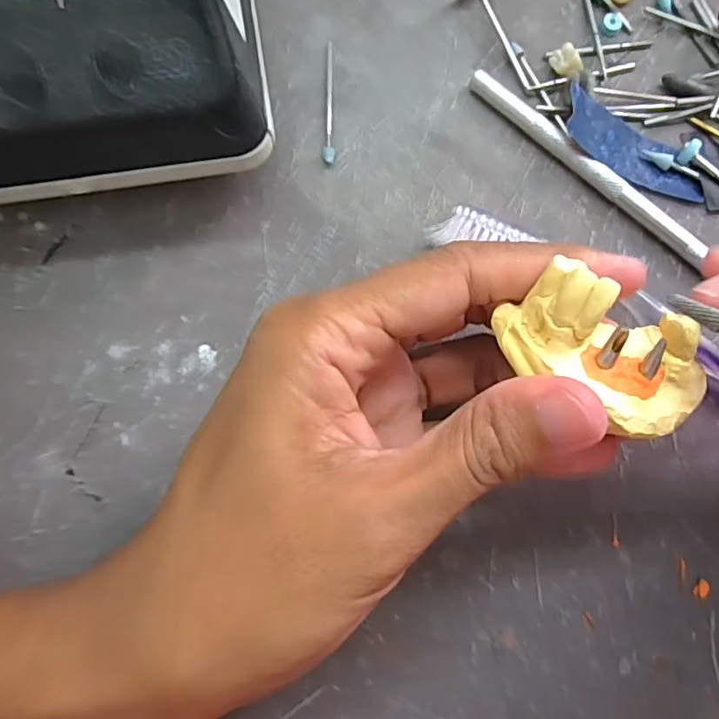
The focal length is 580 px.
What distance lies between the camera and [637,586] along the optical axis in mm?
177

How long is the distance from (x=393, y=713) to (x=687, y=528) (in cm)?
11.1

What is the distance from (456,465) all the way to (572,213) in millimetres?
120

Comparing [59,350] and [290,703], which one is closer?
[290,703]

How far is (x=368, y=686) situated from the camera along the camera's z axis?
0.183m

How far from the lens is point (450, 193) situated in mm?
201

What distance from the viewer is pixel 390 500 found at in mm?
122

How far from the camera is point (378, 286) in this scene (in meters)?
0.138

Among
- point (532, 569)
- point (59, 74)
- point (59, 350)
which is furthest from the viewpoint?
point (59, 350)

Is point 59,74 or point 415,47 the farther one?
point 415,47

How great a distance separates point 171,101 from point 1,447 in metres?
0.120

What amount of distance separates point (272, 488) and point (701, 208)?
17.5cm

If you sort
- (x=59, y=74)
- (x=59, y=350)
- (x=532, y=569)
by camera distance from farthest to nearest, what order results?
(x=59, y=350) > (x=532, y=569) > (x=59, y=74)

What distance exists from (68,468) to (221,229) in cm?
8.8

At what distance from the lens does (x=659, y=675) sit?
6.79 inches

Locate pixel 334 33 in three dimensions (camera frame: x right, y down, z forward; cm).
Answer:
(-0.5, -11.8, 21.4)

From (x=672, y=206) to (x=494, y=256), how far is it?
0.345 ft

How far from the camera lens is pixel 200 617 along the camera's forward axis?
4.96 inches

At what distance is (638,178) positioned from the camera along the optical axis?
19.1 centimetres

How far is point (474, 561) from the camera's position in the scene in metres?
0.184

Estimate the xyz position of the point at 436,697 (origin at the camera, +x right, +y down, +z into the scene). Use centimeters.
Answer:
(2.7, 10.5, 18.0)

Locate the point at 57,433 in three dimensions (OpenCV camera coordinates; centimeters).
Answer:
(-8.8, 2.3, 20.4)

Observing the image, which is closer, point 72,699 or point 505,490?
point 72,699
